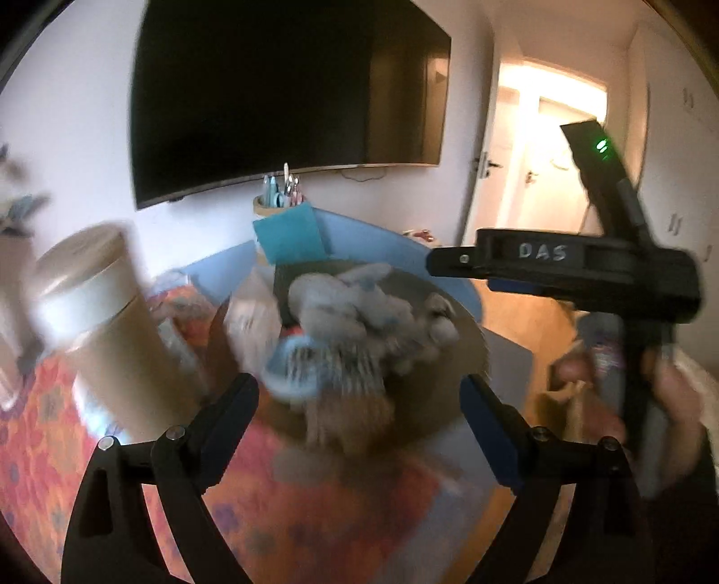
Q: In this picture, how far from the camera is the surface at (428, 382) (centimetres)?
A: Estimated at 26.9 cm.
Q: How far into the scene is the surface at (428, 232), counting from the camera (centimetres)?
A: Looks like 114.9 cm.
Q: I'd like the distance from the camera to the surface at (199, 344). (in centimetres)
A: About 28.9 cm.
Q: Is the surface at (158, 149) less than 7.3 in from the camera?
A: No
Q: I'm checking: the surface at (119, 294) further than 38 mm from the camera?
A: Yes
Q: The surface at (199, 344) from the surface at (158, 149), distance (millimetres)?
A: 261 mm or so.
